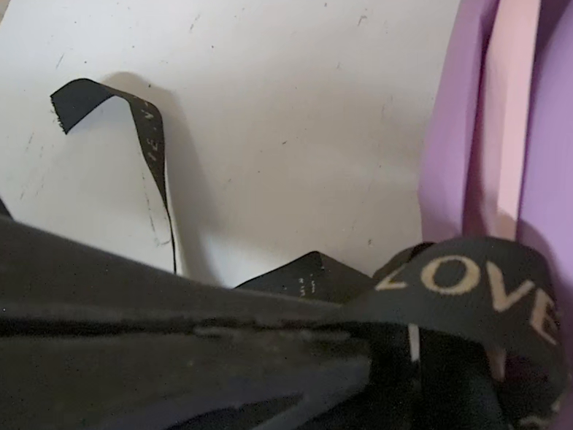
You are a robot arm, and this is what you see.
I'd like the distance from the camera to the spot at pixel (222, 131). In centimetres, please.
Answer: 29.3
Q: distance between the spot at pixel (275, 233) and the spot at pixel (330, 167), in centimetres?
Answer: 4.1
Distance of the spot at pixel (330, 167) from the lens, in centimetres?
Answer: 23.8
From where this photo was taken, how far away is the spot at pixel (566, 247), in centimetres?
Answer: 9.1
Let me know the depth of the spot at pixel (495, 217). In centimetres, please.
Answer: 10.4
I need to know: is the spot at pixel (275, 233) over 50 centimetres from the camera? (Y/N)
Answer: N.
